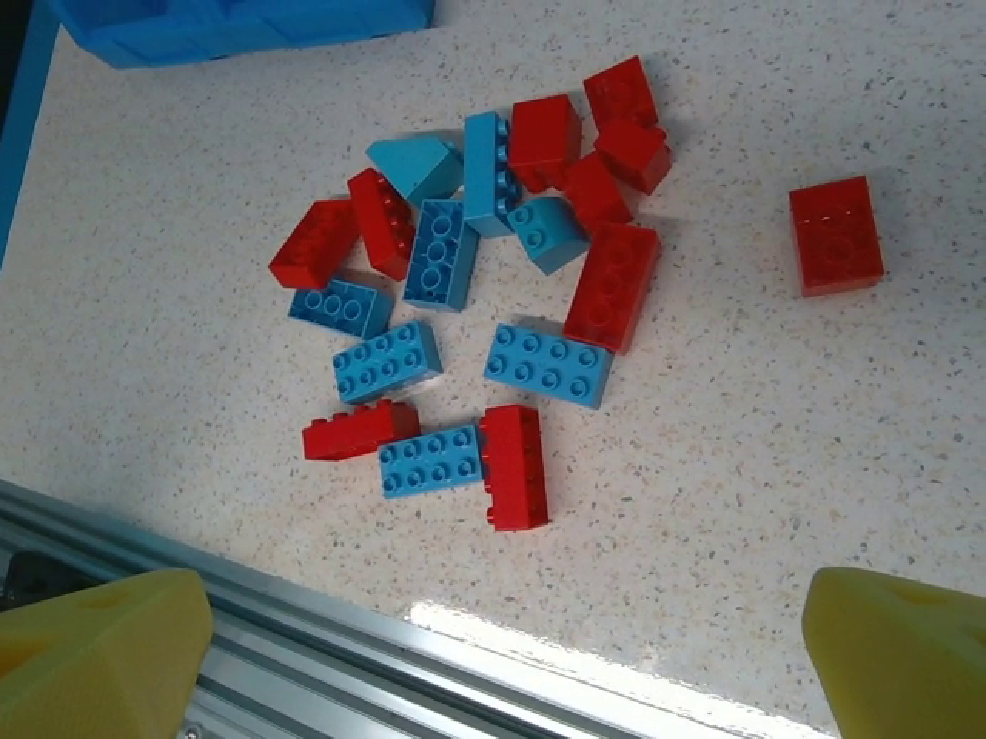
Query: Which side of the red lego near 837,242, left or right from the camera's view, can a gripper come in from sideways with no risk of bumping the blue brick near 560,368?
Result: Right.
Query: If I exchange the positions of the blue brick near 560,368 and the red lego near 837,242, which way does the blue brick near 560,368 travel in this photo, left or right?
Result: Right.
